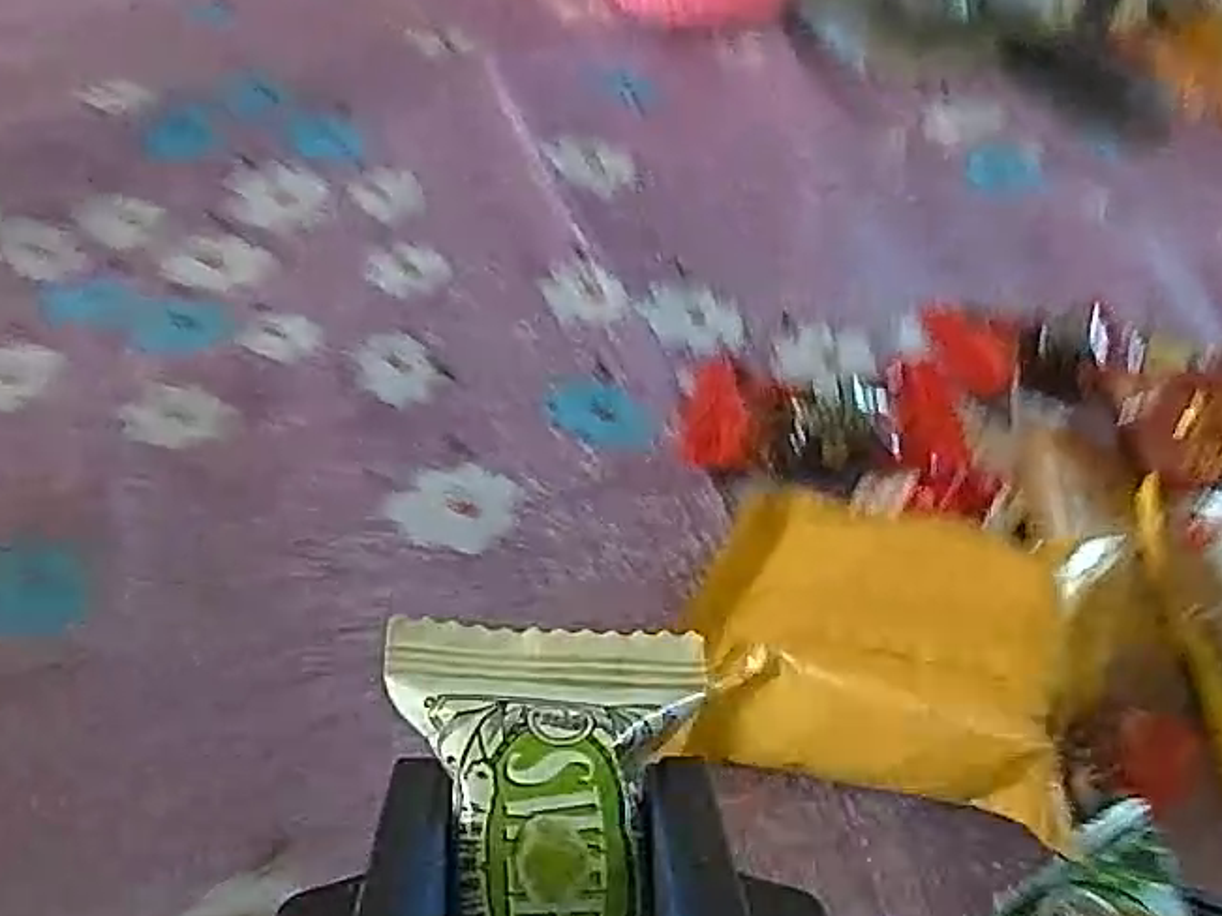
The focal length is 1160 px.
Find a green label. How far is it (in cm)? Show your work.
Position in the image: (556, 875)
Endpoints: (483, 883), (631, 883)
Apparent size = 631 − 483 = 148 px
Physical size ≈ 1.4 cm
Distance from the camera = focal length × physical size ÷ apparent size = 1160 × 1.4 ÷ 148 = 11.0 cm
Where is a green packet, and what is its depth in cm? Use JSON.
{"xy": [545, 723], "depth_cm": 11.3}
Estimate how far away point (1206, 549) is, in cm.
21.9
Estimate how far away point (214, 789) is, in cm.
18.6
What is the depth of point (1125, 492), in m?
0.25
